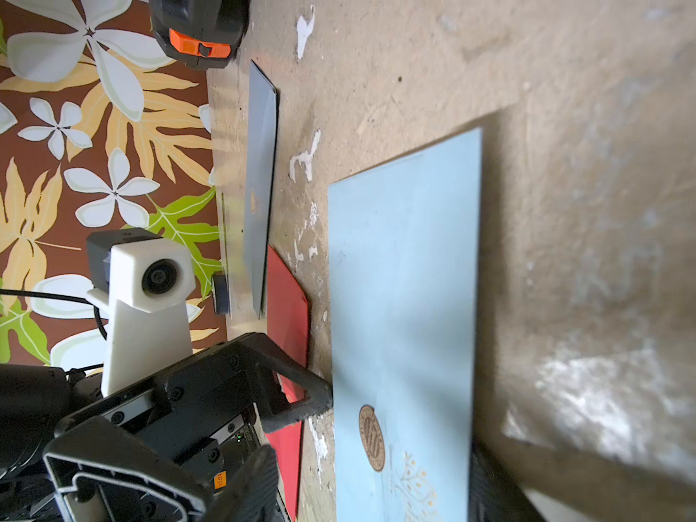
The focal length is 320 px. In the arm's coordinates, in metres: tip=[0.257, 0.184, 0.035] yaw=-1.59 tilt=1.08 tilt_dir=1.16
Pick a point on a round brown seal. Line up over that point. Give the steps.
Round brown seal: pixel (371, 433)
Going straight down, the gripper lands at: (452, 429)
Error right in the image ~ -0.058 m
Error up in the image ~ -0.032 m
Image right, in the arm's axes = (cos(yaw), sin(yaw)) = (cos(-1.59), sin(-1.59)) = (-0.019, -1.000)
Image up, in the arm's axes = (-sin(yaw), cos(yaw)) = (1.000, -0.019)
Move = error right * image right + error up * image up = -0.058 * (-0.019, -1.000) + (-0.032) * (1.000, -0.019) = (-0.031, 0.059) m
New position = tip + move = (0.257, 0.184) + (-0.031, 0.059) = (0.226, 0.243) m
Distance to move = sqrt((-0.031)**2 + 0.059**2) = 0.067 m
Already lined up (within 0.02 m)? 0.067 >= 0.02, so no
